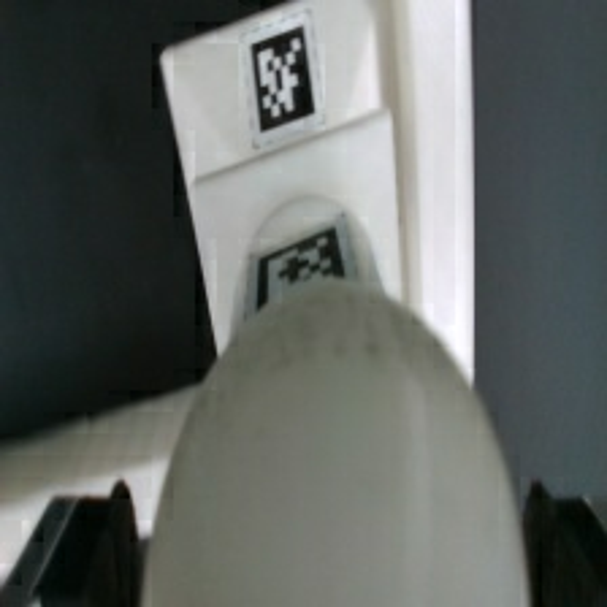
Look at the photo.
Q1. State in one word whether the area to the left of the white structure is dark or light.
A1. dark

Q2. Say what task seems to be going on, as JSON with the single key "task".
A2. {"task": "handling a large pale object near a white structure with printed markers"}

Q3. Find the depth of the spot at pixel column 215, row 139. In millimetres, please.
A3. 162 mm.

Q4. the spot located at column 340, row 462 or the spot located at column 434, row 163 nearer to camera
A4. The spot located at column 340, row 462.

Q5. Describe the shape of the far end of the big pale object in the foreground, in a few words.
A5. rounded, like a dome

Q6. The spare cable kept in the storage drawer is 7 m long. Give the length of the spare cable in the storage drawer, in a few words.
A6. 7 m

